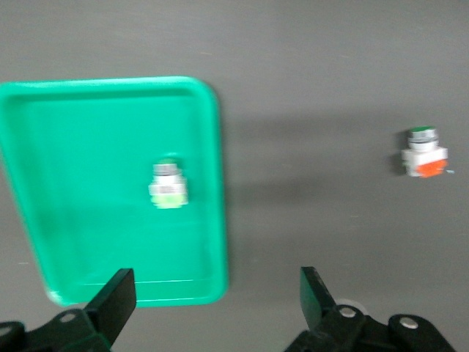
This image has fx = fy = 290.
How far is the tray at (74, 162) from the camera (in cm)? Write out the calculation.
True span: about 27.6 cm
Edge pixels: (13, 197), (223, 189)
Apparent span = sqrt((223 - 13)^2 + (197 - 189)^2) = 210 px
Distance from the camera = focal length * true span / apparent span = 290 * 27.6 / 210 = 38.1 cm
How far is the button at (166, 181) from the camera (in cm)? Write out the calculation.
True span: about 6.5 cm
Edge pixels: (165, 159), (169, 208)
Apparent span = sqrt((169 - 165)^2 + (208 - 159)^2) = 49 px
Distance from the camera = focal length * true span / apparent span = 290 * 6.5 / 49 = 38.5 cm
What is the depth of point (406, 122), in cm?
37.3
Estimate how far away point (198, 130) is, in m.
0.367
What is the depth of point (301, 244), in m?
0.435
